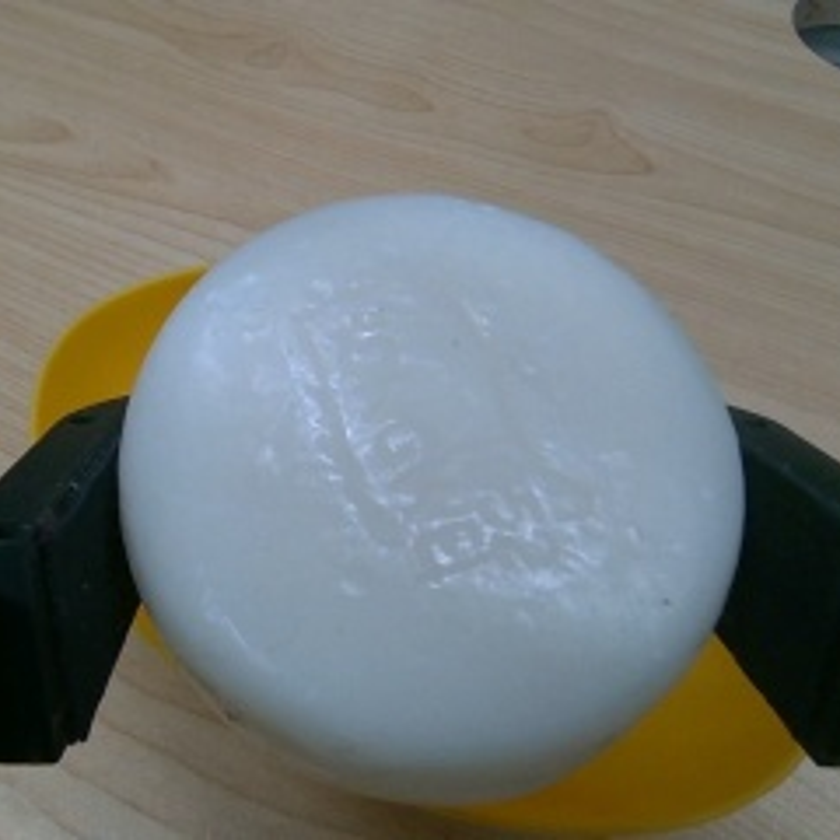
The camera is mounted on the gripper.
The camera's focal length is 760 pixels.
Considering the location of the smooth white round puck-like lid located at (432, 481), what displacement along the camera's left/right, up/down and forward/back would the yellow bowl located at (705, 754) need to reach it? I need it in centimeters.
3 cm left, 3 cm up, 2 cm back

Assess: is the smooth white round puck-like lid too wide for a finger spread of 3 cm? (Y/N)
Y

